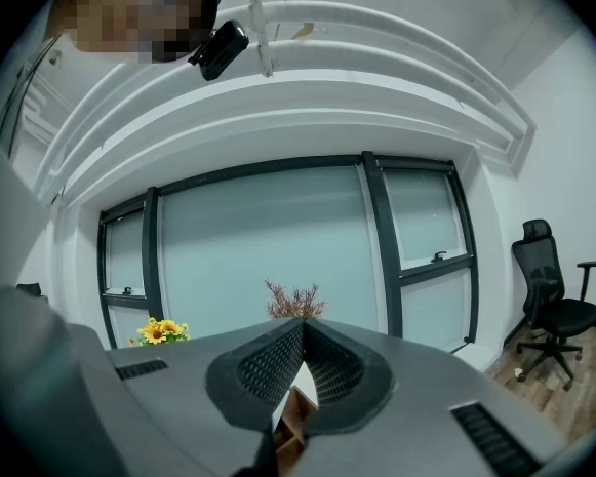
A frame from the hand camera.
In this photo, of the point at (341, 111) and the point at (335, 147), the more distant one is the point at (335, 147).
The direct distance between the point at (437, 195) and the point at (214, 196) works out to 1.784m.
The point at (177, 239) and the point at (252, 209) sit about 0.613m from each other.
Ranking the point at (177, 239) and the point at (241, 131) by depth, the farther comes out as the point at (177, 239).
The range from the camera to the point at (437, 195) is 1.016m.
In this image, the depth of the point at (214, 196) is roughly 1.026m.
